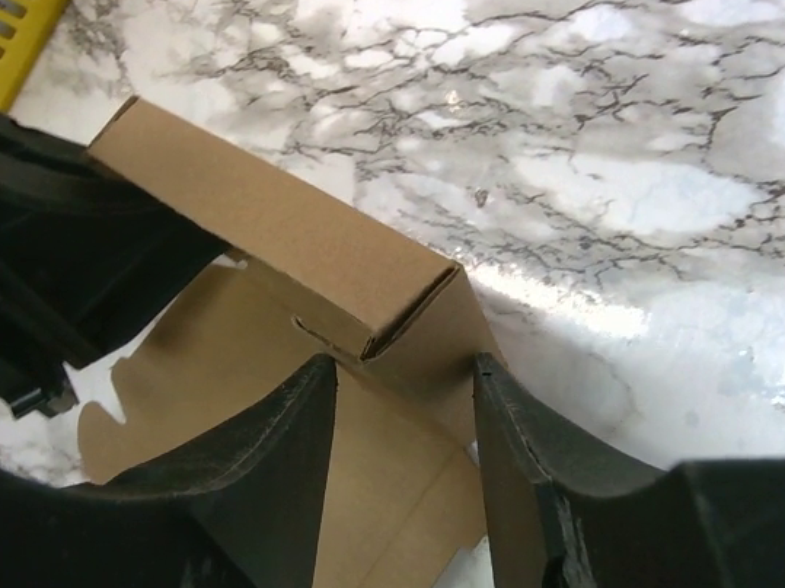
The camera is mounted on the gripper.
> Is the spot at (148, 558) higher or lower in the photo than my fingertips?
Lower
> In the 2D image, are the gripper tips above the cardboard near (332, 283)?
No
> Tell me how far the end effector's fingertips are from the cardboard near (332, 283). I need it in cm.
Roughly 3.5 cm
